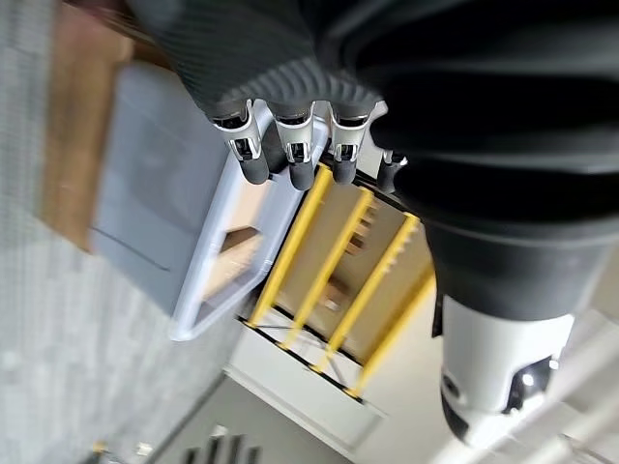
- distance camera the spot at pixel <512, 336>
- 65 mm
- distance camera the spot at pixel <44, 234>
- 685 mm
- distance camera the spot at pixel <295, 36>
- 66 mm
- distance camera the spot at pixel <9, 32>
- 443 mm
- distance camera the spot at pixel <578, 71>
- 40 mm
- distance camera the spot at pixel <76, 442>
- 1310 mm
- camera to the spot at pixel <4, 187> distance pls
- 562 mm
